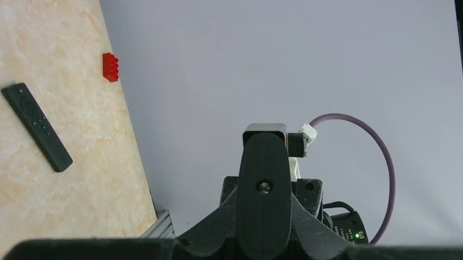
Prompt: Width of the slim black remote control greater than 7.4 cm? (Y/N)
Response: N

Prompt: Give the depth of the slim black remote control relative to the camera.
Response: 42 cm

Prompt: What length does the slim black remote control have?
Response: 15 cm

